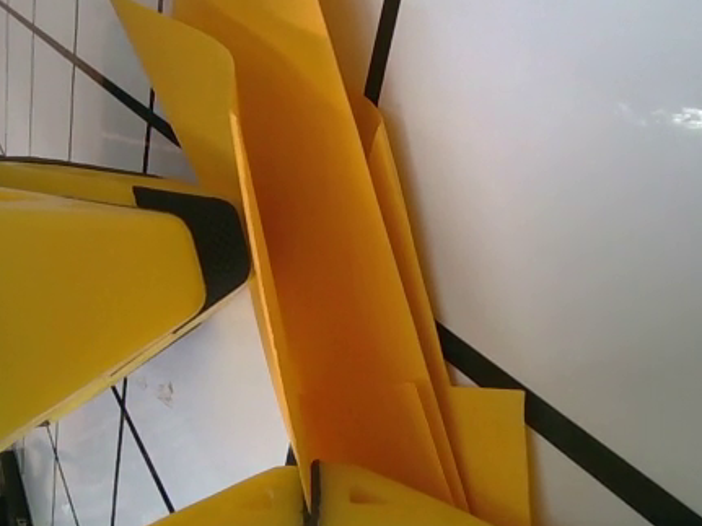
Q: What's the depth to the point at (227, 122) in millimeters? Answer in JSON.
A: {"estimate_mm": 120}
Q: Depth estimate for the point at (88, 48), please. Use millimeters. Answer in JSON.
A: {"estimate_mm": 233}
Q: What depth would a depth sensor at the camera report for the paper plane at (316, 290) in millimeters? Answer in JSON.
A: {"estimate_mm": 103}
Q: With the point at (440, 305) as zero, what's the depth of the point at (287, 460) in millimeters? Answer in JSON.
A: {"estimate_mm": 36}
Q: What's farther from the viewpoint: the point at (430, 95) or the point at (189, 114)? Answer in JSON.
A: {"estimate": "point at (189, 114)"}
Q: How far does the point at (227, 122) sit from the paper plane at (316, 290) in millimeters? Answer in JSON.
A: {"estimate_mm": 39}
Q: how far away is the point at (474, 292) from the camera in this shot
Use millimeters. Answer in JSON.
A: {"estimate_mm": 82}
Q: Measure the point at (88, 48) to the point at (474, 292), straight line. Use millimeters. Answer in JSON.
A: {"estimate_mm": 207}
